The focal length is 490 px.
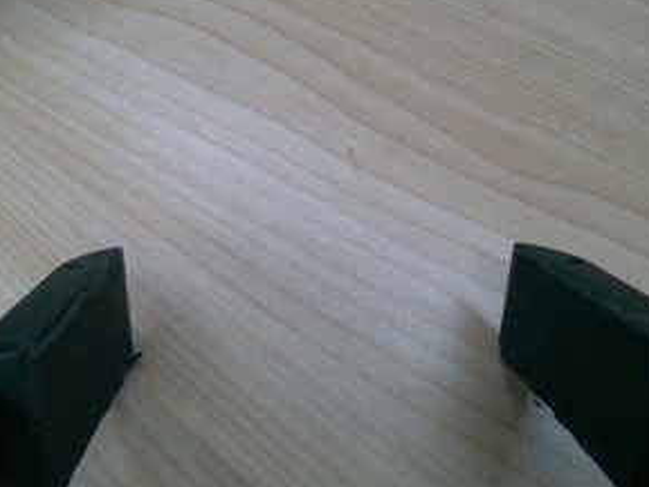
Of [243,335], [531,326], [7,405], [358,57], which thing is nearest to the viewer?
[7,405]

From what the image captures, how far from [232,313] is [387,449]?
4.1cm

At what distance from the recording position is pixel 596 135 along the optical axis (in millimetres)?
139

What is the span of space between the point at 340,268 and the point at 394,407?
0.03m

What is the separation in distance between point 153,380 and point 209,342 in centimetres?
1.4

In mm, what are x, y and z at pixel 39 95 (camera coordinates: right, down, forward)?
(-80, -42, 129)

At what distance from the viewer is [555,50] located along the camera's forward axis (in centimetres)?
15.4

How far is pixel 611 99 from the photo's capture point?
0.15 m

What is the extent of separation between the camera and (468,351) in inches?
4.20

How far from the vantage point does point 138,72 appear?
0.14 m

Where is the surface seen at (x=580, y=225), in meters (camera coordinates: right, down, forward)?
(0.062, -0.004, 0.125)

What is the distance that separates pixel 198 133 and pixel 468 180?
0.233 feet

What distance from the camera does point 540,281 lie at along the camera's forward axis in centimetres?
8.1

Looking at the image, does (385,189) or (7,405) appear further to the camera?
(385,189)

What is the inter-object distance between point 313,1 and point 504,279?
0.349ft

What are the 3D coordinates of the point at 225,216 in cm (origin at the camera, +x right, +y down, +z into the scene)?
(-2.4, -0.7, 11.7)

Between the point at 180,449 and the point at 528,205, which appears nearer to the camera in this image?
the point at 180,449

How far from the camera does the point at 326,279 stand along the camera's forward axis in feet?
0.36

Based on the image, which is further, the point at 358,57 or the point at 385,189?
the point at 358,57

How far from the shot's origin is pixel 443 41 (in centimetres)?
15.3

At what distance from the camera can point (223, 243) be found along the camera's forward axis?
0.11 m

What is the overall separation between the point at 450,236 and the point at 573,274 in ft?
0.14

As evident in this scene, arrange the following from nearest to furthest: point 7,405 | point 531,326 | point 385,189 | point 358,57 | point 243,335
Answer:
1. point 7,405
2. point 531,326
3. point 243,335
4. point 385,189
5. point 358,57
